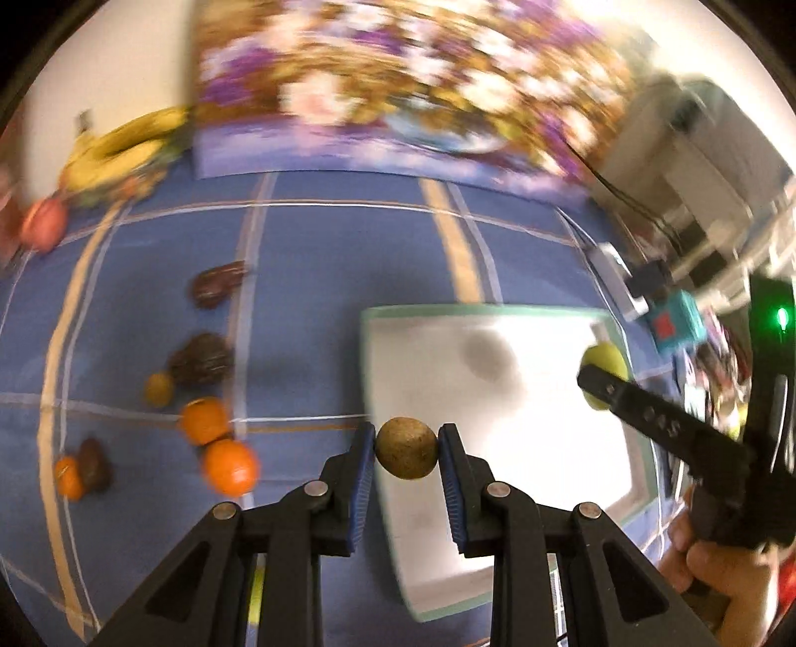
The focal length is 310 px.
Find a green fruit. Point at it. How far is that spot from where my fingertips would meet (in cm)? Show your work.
Where the fingertips would meet: at (401, 429), depth ≈ 13.1 cm
Green fruit: at (404, 441), depth ≈ 11.0 cm
Forward = object depth − fingertip depth = 11.0 − 13.1 = -2.1 cm
Right of the fingertips ≈ 0.1 cm
Down from the fingertips ≈ -0.1 cm
Distance = √(forward² + right² + down²) = √((-2.1)² + 0.1² + (-0.1)²) = 2.1 cm
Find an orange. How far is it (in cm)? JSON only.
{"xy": [230, 466], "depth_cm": 15.8}
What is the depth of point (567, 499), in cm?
22.9
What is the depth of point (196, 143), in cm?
24.0
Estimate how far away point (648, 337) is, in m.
0.36
